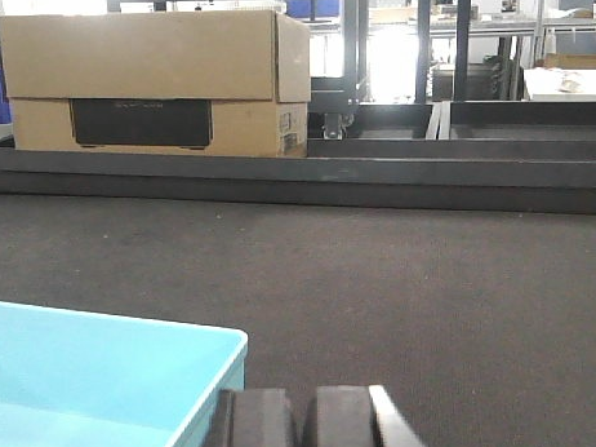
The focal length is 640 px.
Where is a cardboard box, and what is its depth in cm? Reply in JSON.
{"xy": [198, 84], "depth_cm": 103.4}
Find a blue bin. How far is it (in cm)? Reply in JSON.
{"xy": [45, 428], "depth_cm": 54.2}
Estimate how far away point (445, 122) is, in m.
1.75
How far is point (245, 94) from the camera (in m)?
1.03
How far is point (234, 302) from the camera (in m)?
0.74
